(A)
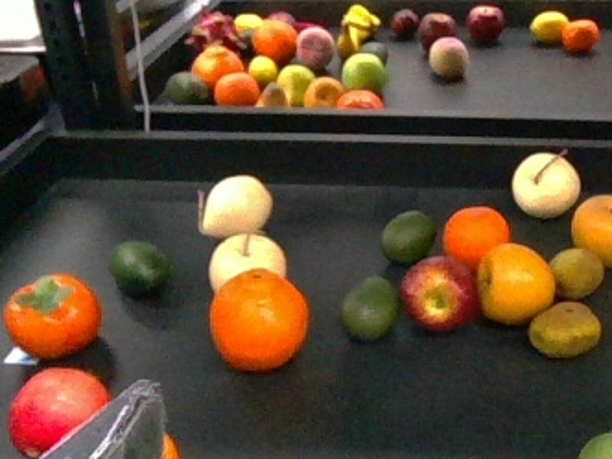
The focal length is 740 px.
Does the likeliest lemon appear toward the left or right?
Right.
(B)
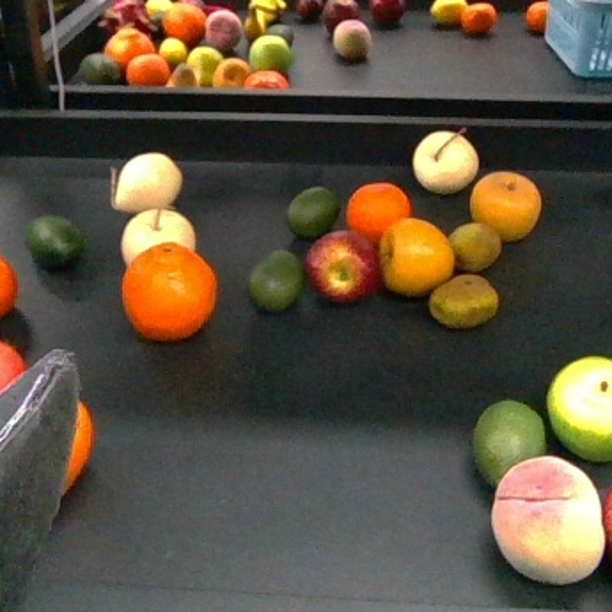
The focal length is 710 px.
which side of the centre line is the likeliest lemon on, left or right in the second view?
Right.
